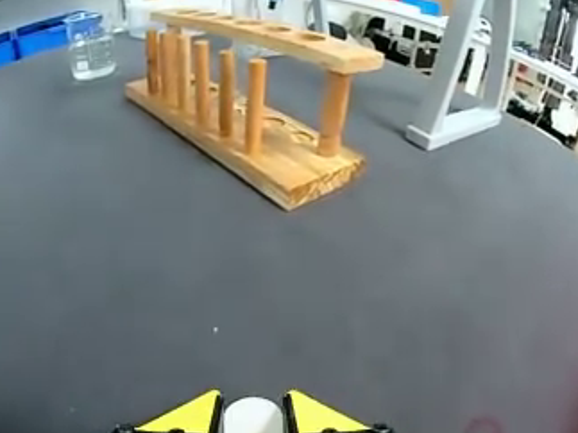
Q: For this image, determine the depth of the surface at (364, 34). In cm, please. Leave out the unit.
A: 314.2
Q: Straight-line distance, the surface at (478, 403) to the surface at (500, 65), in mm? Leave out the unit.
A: 344
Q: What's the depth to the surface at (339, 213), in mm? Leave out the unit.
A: 217
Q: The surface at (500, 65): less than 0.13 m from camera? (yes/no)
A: no
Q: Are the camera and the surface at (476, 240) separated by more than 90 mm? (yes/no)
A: yes
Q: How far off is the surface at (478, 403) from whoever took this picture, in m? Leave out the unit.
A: 0.127
